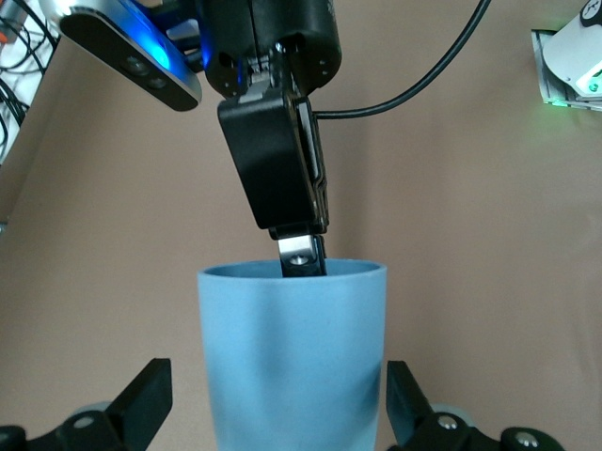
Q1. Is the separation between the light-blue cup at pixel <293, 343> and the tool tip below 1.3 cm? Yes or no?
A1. no

